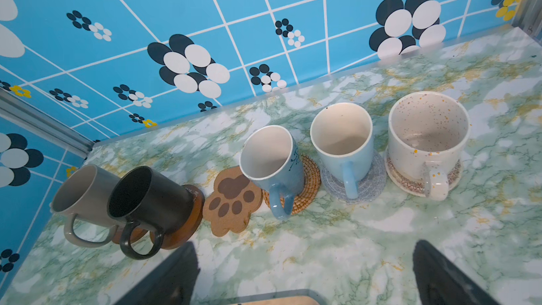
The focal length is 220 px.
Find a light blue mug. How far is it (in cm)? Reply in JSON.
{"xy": [278, 155], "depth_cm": 36.3}
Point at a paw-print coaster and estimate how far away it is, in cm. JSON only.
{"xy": [234, 201], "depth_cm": 40.1}
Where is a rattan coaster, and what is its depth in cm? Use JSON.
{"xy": [305, 198], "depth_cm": 36.6}
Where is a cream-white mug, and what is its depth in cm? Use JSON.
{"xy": [428, 119], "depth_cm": 32.5}
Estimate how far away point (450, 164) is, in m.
0.267
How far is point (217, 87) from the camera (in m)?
0.577
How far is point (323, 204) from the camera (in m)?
0.356
